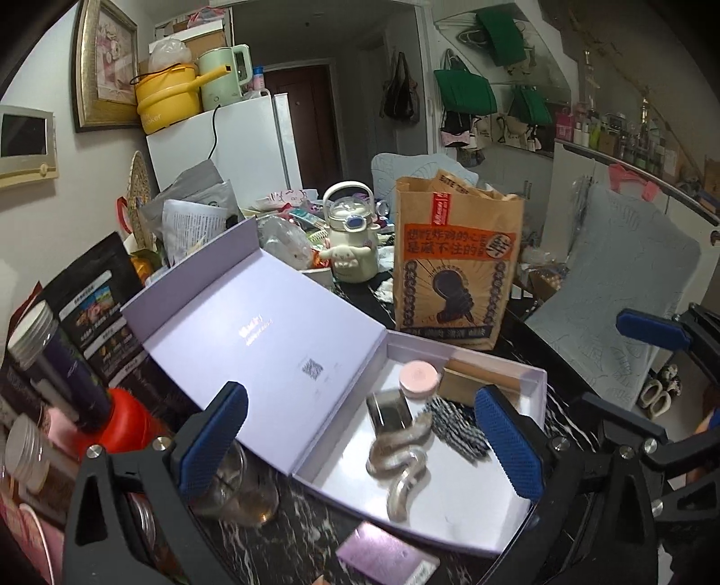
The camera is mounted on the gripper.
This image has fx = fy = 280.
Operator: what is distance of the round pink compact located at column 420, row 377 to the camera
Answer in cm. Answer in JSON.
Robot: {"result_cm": 33.9}
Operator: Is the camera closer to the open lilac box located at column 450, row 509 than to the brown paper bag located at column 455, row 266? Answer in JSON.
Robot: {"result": true}
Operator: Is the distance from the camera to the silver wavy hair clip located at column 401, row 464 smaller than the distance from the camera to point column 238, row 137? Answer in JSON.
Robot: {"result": true}
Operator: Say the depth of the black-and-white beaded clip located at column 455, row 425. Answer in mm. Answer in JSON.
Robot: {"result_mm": 272}
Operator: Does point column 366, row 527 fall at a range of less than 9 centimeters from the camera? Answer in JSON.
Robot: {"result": false}
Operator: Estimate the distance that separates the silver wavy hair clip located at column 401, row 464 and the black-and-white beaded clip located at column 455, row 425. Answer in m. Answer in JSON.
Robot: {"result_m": 0.076}
